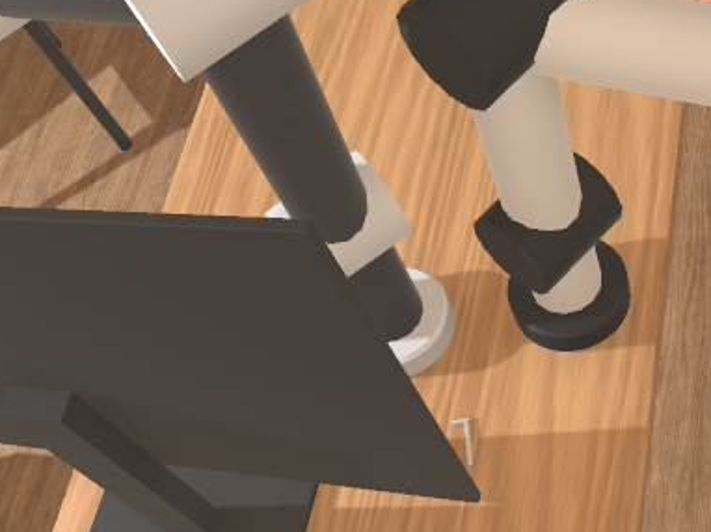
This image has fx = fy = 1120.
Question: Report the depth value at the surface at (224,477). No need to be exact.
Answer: Approximately 107 centimetres.

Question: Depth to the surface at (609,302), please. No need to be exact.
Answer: Approximately 101 centimetres.

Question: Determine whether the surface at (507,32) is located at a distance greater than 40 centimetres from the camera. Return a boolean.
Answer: True

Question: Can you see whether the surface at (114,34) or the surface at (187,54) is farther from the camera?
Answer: The surface at (114,34).

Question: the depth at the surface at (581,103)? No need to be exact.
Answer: Approximately 118 centimetres.

